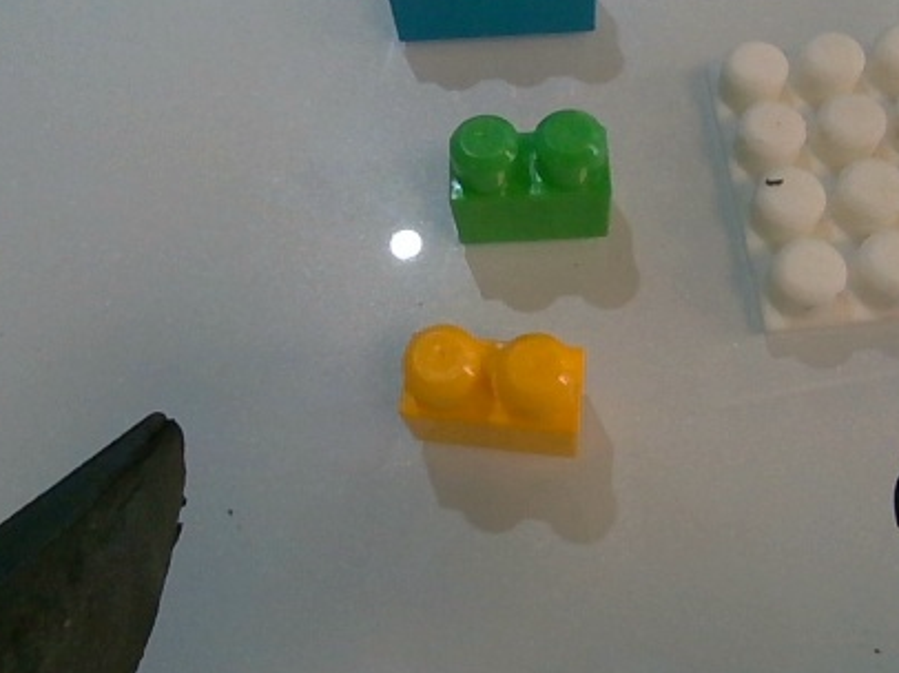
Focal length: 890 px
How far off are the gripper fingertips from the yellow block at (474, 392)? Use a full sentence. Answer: The gap from the gripper tips to the yellow block at (474, 392) is around 7.8 in.
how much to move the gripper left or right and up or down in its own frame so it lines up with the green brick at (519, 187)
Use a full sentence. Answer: The in-plane displacement from the gripper axis to the green brick at (519, 187) amounts to 0.5 in to the right and 2.9 in down.
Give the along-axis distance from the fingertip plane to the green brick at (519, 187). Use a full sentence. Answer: In the gripper's forward direction, the gap from the tips to the green brick at (519, 187) measures 9.1 in.
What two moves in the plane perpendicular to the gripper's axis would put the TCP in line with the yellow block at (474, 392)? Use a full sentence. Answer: In the gripper's own frame, pointing the fingers straight at the yellow block at (474, 392) calls for a shift of 0.1 in to the left and 4.6 in down.
